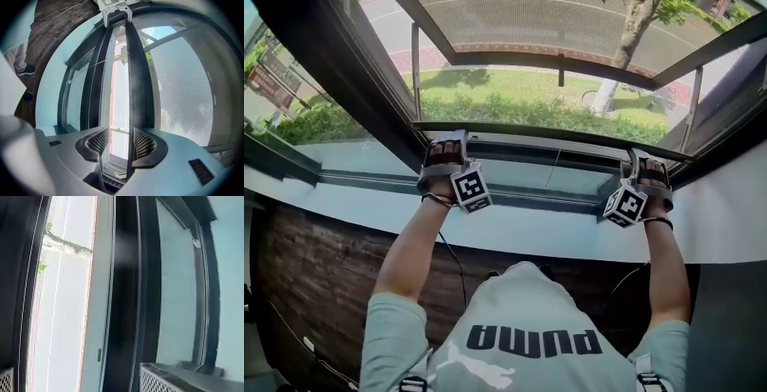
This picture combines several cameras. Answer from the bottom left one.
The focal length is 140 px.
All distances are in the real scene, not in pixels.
Operator: Find the distance between the spot at column 124, row 273 and the spot at column 136, row 205.
Robot: ~9.2 centimeters.
Operator: Now find how far the spot at column 200, row 262 is from the spot at column 200, row 235.
Robot: ~18.6 centimeters.
Operator: Along the viewing direction, how far away is the spot at column 200, row 235?
Robot: ~91.9 centimeters.
Operator: Estimate how far from the lens the spot at column 205, row 346 is.
Robot: ~81.2 centimeters.
Operator: camera to the spot at column 124, row 273 distance pls
Robot: ~16.6 centimeters.
Operator: Is the spot at column 138, row 200 located more distant from the camera compared to the spot at column 200, row 262? True or false?
Robot: False.
Operator: what's the real distance the spot at column 205, row 346 to the spot at column 203, row 289
Robot: ~33.2 centimeters.
Operator: Tell me how far into the scene the spot at column 203, row 289 sits, measured from the camera.
Robot: ~87.0 centimeters.
